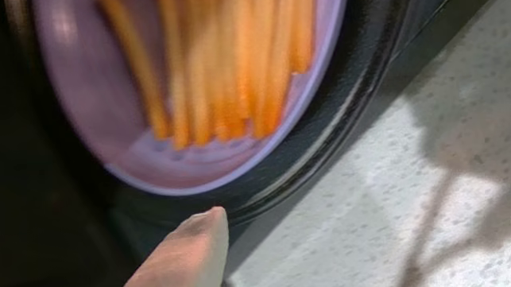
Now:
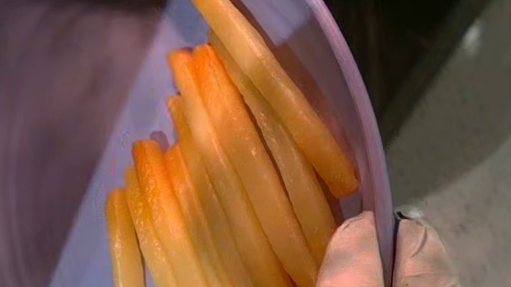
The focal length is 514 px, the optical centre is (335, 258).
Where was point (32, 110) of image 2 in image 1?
out of view
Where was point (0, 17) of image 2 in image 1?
out of view
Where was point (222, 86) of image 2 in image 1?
out of view
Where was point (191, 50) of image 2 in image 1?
out of view
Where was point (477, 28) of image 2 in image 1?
out of view
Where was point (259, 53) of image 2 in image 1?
out of view
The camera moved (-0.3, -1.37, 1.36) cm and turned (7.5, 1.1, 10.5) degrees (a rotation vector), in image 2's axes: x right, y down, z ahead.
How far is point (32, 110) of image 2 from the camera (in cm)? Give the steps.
Same point in image 1: out of view, so can't triangulate
Depth by eye ≈ 18.5 cm
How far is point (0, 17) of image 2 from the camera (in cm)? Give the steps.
Same point in image 1: out of view, so can't triangulate
Depth by eye ≈ 16.6 cm
